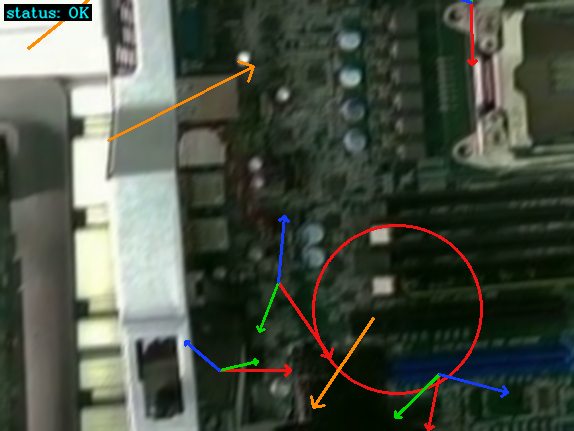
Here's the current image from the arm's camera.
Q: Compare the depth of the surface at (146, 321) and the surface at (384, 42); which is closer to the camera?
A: The surface at (146, 321) is nearer the lens.
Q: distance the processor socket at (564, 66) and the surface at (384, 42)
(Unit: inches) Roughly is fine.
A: About 3 in apart.
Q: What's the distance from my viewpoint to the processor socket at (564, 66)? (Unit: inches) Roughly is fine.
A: Maybe 14 in.
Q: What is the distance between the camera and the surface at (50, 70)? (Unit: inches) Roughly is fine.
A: Estimated at 14 in.
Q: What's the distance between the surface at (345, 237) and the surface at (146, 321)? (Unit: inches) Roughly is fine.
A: ~6 in
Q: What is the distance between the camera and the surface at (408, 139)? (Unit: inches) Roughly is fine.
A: Close to 14 in.
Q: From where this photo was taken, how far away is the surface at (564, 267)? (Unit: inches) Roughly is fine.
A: The surface at (564, 267) sits about 14 in away.
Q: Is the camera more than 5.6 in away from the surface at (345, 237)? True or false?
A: True
